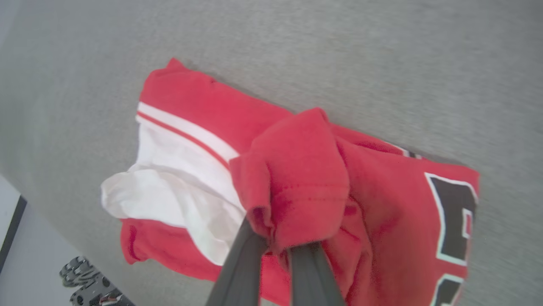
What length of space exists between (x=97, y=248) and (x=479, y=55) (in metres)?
0.394

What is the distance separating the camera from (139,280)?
20.4cm

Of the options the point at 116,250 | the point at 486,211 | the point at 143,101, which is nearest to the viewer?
the point at 486,211

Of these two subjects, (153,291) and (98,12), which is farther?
(98,12)

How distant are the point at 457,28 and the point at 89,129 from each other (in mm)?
367

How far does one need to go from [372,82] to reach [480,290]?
0.154 meters

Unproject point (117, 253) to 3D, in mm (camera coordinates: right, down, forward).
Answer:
(-163, 106, 215)

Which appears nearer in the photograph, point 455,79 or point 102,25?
point 455,79

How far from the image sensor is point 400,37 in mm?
157

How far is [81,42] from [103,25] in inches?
1.66

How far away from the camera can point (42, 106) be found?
0.275m

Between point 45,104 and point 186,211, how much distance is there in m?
0.311

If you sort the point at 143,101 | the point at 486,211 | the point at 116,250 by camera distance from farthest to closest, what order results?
the point at 116,250 → the point at 143,101 → the point at 486,211

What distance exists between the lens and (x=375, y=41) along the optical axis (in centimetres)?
16.1

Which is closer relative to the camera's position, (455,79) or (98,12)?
(455,79)

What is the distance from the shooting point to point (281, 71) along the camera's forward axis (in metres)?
0.176

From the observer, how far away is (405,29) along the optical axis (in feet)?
0.518

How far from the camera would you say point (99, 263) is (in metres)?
0.221

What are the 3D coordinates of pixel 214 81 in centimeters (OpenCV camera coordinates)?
(-4.7, -5.8, 17.0)

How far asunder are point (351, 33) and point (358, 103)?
0.061m

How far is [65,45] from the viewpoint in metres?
0.277

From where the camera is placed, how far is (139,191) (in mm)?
148

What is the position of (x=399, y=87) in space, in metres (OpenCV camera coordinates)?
(0.094, -0.047, 0.151)
